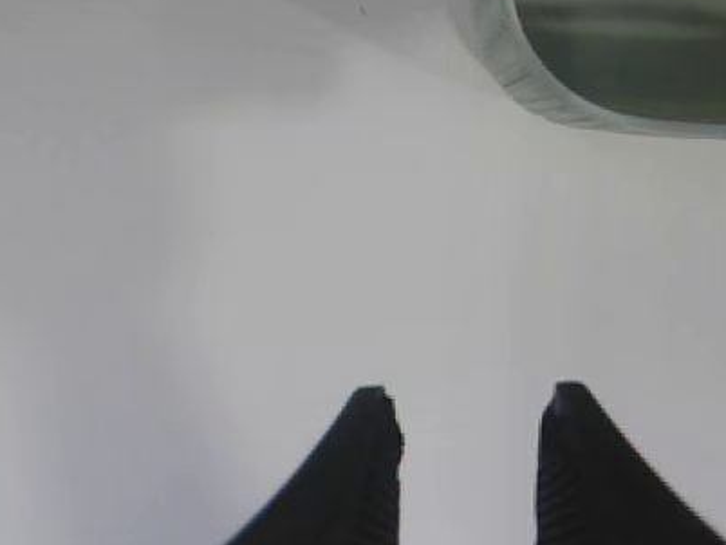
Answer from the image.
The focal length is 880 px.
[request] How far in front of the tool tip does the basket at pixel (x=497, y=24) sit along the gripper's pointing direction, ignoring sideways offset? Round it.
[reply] 13 cm
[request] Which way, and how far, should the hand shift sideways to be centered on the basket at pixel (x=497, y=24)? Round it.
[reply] 1 cm to the right
